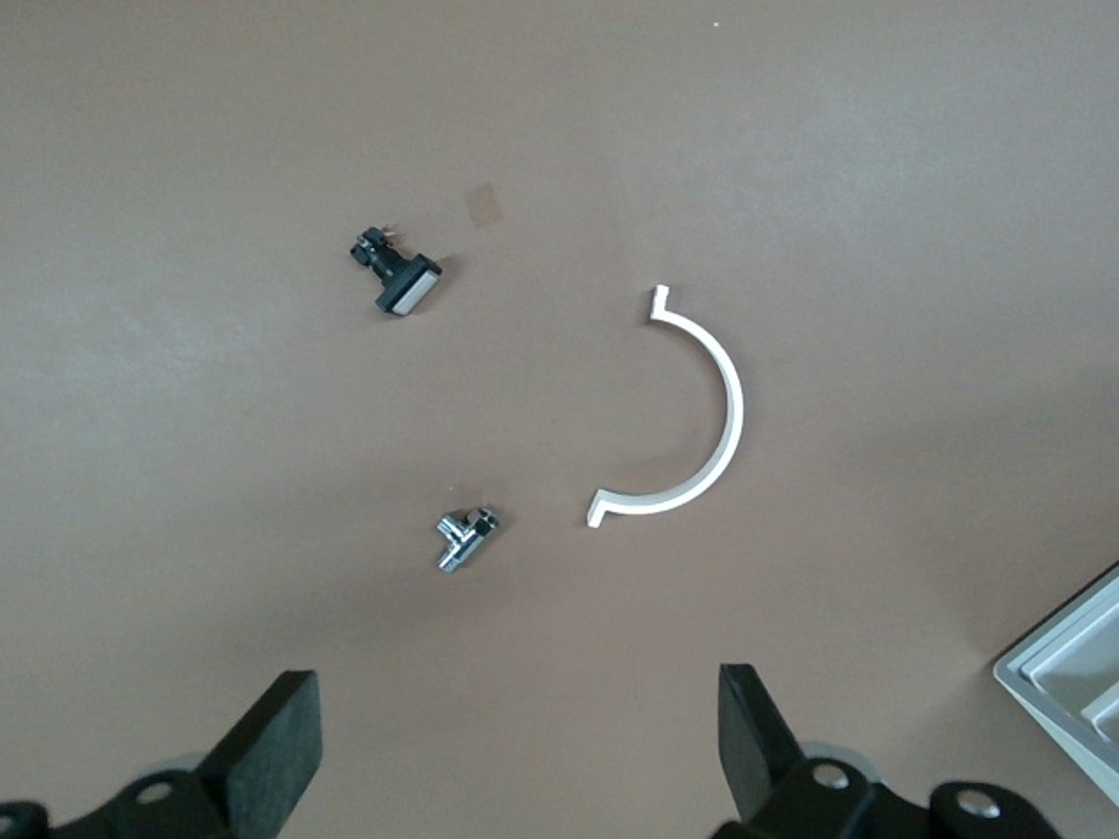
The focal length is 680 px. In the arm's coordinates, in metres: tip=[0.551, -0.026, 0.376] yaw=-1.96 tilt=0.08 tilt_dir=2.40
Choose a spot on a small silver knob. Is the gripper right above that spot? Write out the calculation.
Small silver knob: at (464, 537)
Spot straight below the gripper: (566, 424)
Error right in the picture ≈ -0.082 m
Error up in the picture ≈ -0.087 m
Picture right, in the arm's axes = (cos(yaw), sin(yaw)) = (cos(-1.96), sin(-1.96)) = (-0.379, -0.925)
Picture up, in the arm's axes = (-sin(yaw), cos(yaw)) = (0.925, -0.379)
Move = error right * picture right + error up * picture up = -0.082 * (-0.379, -0.925) + (-0.087) * (0.925, -0.379) = (-0.049, 0.109) m
Goal = tip + move = (0.551, -0.026) + (-0.049, 0.109) = (0.502, 0.083) m
Length of the move = sqrt((-0.049)^2 + 0.109^2) = 0.120 m
Lined up (within 0.02 m)? 0.120 >= 0.02, so no
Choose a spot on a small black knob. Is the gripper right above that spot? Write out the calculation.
Small black knob: at (399, 278)
Spot straight below the gripper: (566, 424)
Error right in the picture ≈ -0.122 m
Error up in the picture ≈ 0.116 m
Picture right, in the arm's axes = (cos(yaw), sin(yaw)) = (cos(-1.96), sin(-1.96)) = (-0.379, -0.925)
Picture up, in the arm's axes = (-sin(yaw), cos(yaw)) = (0.925, -0.379)
Move = error right * picture right + error up * picture up = -0.122 * (-0.379, -0.925) + 0.116 * (0.925, -0.379) = (0.154, 0.069) m
Goal = tip + move = (0.551, -0.026) + (0.154, 0.069) = (0.705, 0.043) m
Length of the move = sqrt(0.154^2 + 0.069^2) = 0.169 m
Lined up (within 0.02 m)? 0.169 >= 0.02, so no
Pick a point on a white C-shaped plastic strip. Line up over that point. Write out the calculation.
White C-shaped plastic strip: at (733, 413)
Spot straight below the gripper: (566, 424)
Error right in the picture ≈ 0.130 m
Error up in the picture ≈ 0.009 m
Picture right, in the arm's axes = (cos(yaw), sin(yaw)) = (cos(-1.96), sin(-1.96)) = (-0.379, -0.925)
Picture up, in the arm's axes = (-sin(yaw), cos(yaw)) = (0.925, -0.379)
Move = error right * picture right + error up * picture up = 0.130 * (-0.379, -0.925) + 0.009 * (0.925, -0.379) = (-0.041, -0.124) m
Goal = tip + move = (0.551, -0.026) + (-0.041, -0.124) = (0.510, -0.150) m
Length of the move = sqrt((-0.041)^2 + (-0.124)^2) = 0.131 m
Lined up before the move (within 0.02 m)? 0.131 >= 0.02, so no
